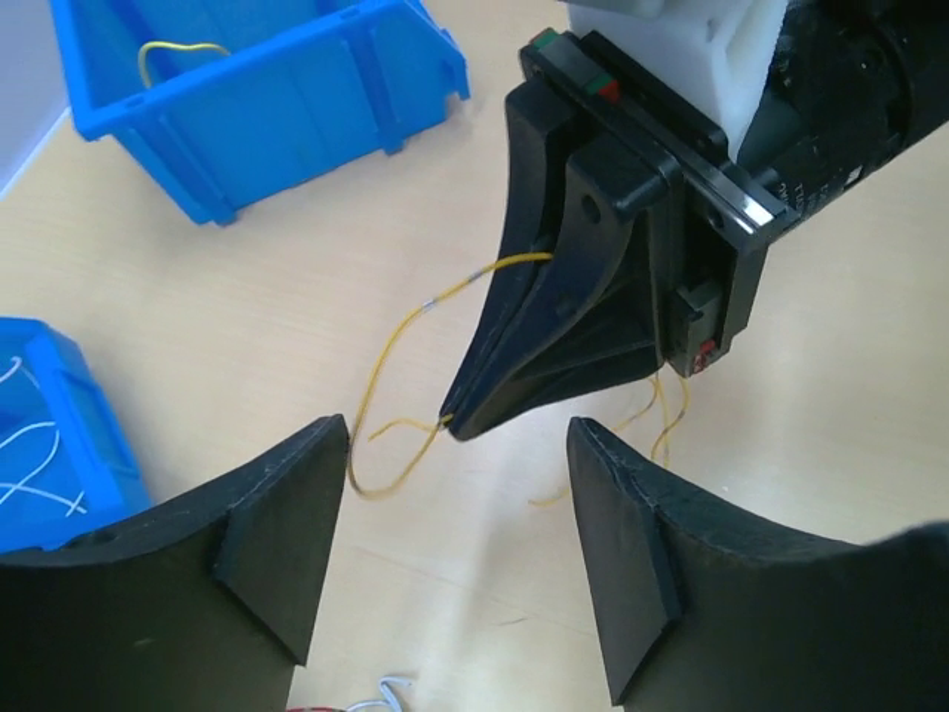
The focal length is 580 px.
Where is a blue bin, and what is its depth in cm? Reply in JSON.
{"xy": [321, 82], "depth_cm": 35.9}
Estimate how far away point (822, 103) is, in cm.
14.6
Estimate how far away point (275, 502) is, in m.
0.100
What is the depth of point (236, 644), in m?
0.085
